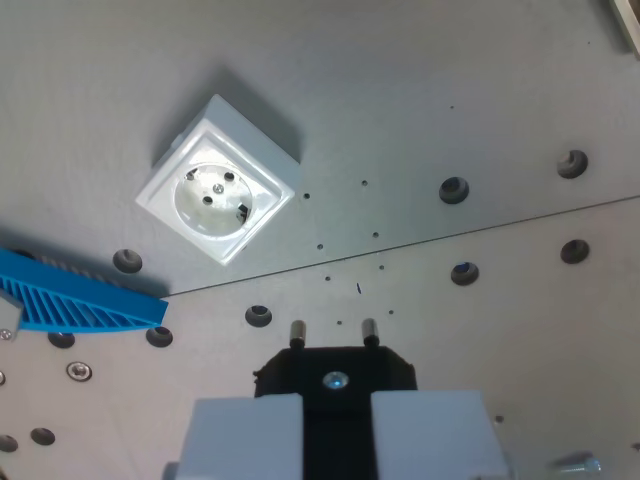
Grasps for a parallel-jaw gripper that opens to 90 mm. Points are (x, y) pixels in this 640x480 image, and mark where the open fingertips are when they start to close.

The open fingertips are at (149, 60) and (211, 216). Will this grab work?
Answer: No

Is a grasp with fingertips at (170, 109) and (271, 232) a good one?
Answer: Yes

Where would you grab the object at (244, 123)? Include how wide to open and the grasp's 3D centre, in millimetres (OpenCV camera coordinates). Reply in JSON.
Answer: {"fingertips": [[159, 127], [276, 222]], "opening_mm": 82, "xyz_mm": [-56, -36, 343]}

